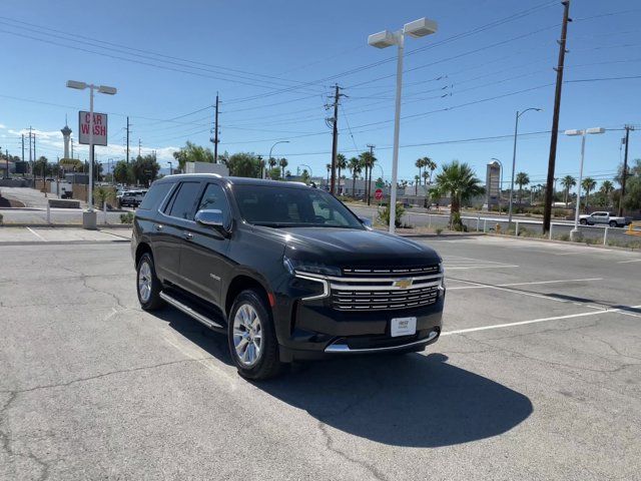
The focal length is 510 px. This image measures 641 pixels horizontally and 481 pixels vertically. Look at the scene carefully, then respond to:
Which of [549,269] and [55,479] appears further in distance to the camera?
[549,269]

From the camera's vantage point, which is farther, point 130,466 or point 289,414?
point 289,414

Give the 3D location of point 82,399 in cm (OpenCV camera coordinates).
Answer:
(-193, 129, 414)

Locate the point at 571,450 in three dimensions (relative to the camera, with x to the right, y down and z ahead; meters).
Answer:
(1.80, 1.50, 3.65)

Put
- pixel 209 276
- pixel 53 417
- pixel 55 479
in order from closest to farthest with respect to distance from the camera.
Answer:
pixel 55 479, pixel 53 417, pixel 209 276

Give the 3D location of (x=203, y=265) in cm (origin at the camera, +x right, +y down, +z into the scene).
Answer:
(-125, 26, 545)

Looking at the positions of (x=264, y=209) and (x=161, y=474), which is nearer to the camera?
(x=161, y=474)

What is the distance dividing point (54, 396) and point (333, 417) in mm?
2280

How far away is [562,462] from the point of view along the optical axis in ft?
11.4

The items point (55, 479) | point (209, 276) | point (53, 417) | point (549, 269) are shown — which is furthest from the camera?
point (549, 269)

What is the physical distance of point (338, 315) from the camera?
4.11 m

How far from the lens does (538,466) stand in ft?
11.1

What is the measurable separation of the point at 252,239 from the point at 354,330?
1308mm

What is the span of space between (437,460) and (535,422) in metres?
1.17

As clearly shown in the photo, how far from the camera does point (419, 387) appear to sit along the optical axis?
4.78 metres

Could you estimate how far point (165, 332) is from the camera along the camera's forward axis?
620 centimetres

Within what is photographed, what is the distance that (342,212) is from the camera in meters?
6.09

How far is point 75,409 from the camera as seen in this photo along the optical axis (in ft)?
12.9

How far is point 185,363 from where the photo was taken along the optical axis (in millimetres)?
5105

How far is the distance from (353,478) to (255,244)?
7.36 ft

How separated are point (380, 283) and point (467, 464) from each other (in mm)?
1513

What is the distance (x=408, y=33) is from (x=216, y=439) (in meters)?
9.54

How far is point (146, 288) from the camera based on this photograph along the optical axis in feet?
23.6
